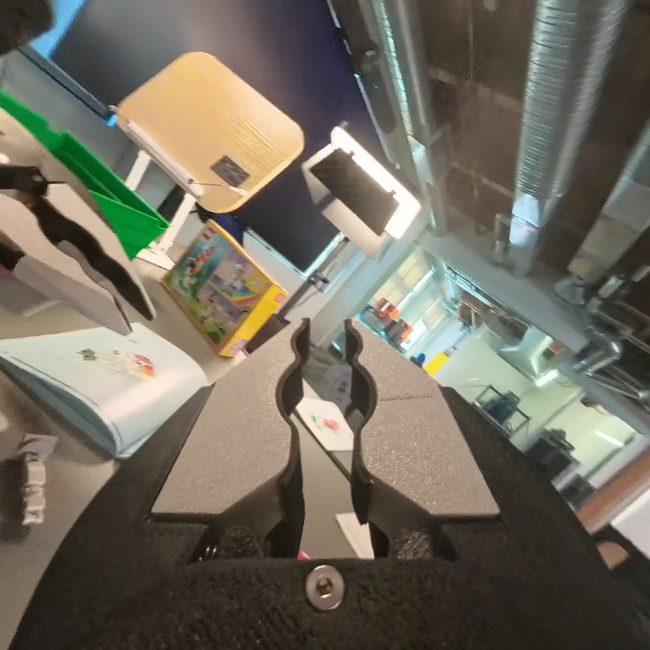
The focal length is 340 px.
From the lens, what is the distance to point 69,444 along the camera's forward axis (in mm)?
229

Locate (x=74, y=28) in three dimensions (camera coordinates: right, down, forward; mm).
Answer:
(-801, -934, 1181)

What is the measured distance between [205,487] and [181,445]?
1.4cm

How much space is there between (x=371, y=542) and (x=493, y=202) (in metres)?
4.884

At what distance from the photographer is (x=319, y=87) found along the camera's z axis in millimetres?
1807

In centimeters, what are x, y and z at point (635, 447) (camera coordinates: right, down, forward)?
(445.5, 178.5, 469.8)

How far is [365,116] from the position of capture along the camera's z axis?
2076 mm

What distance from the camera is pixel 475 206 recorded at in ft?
15.831

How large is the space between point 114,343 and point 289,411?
305 mm

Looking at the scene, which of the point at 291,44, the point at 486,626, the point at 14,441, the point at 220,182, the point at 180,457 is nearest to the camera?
the point at 486,626

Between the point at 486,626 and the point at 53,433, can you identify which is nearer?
the point at 486,626

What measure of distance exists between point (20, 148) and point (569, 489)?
15.703ft

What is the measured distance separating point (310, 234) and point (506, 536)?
242.5 centimetres

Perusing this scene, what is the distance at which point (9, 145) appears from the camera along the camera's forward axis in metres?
0.212

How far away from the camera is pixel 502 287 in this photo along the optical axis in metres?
4.914

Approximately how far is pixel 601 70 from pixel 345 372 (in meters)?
2.336

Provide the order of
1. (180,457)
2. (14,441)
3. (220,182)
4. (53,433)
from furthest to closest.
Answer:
(220,182), (53,433), (14,441), (180,457)

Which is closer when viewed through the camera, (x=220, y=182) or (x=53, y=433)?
(x=53, y=433)

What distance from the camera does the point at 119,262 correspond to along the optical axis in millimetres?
233

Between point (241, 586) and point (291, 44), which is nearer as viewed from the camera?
point (241, 586)

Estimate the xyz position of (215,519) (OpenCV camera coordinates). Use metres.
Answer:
(-0.020, 0.037, 0.061)

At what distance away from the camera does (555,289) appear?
435.9 cm

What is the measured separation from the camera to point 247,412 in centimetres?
8.6
